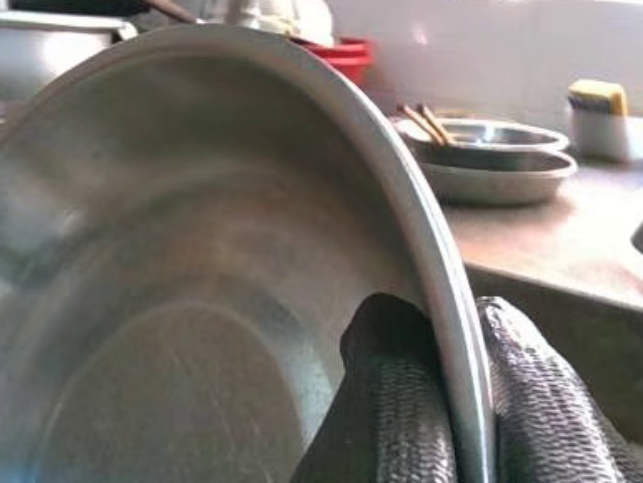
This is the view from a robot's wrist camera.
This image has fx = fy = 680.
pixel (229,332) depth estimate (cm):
15.0
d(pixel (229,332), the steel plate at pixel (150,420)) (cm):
2.8
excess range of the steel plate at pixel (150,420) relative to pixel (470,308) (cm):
8.1
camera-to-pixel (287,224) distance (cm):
14.5
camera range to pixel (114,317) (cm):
17.1
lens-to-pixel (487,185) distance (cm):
54.3
